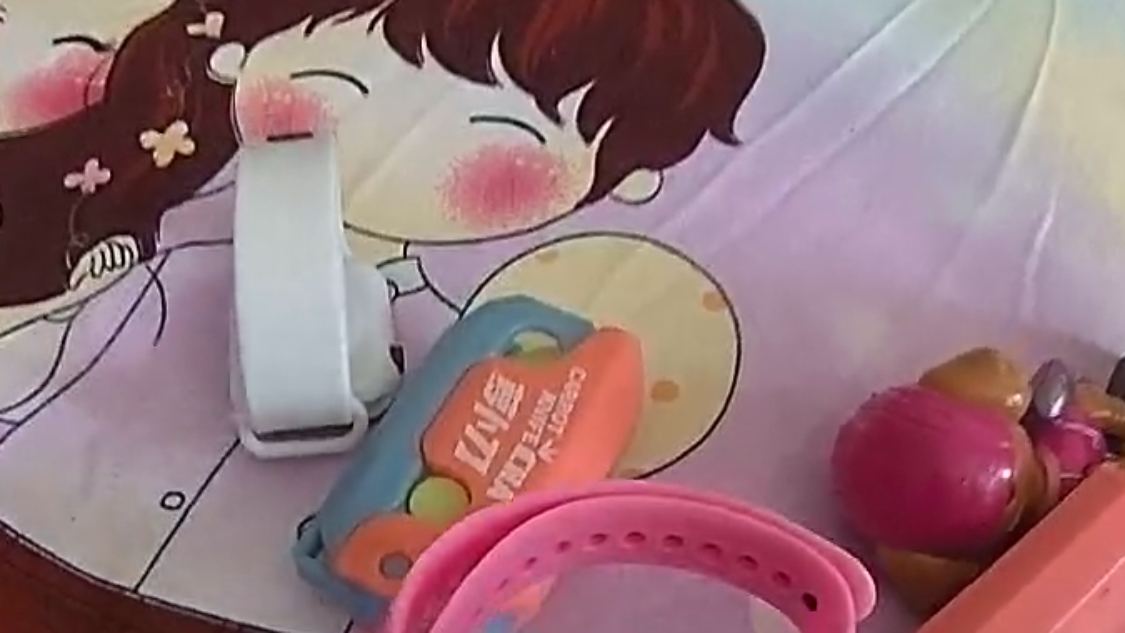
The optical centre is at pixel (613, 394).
> Suppose the camera sits at the origin with axes x right, y down, z forward. Where, in centimetres, is the magenta ball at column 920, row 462?
5.5, 0.7, 17.7
